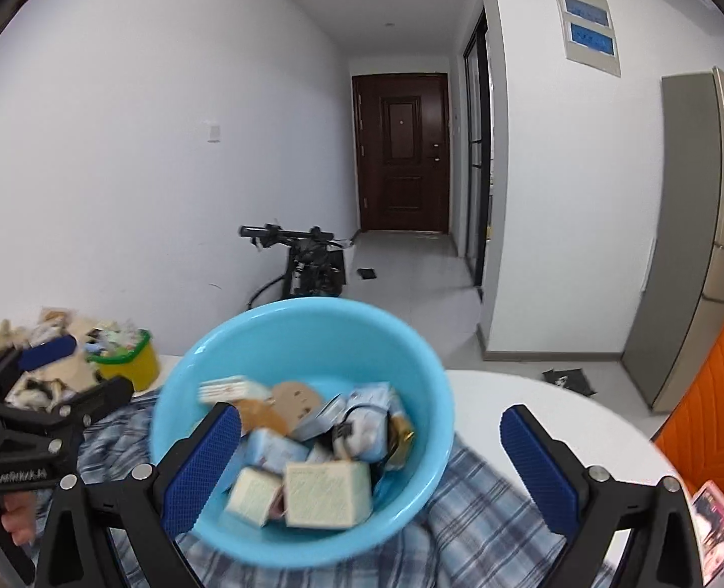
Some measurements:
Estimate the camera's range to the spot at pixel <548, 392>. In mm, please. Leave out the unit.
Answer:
425
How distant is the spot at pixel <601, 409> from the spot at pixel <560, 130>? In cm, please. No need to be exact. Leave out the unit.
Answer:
126
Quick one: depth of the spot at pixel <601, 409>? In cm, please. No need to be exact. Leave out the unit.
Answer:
37
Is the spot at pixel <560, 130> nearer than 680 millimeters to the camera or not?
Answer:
No.
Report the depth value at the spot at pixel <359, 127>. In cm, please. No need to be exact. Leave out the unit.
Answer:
363
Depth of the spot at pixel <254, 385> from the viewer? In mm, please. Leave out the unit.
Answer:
310
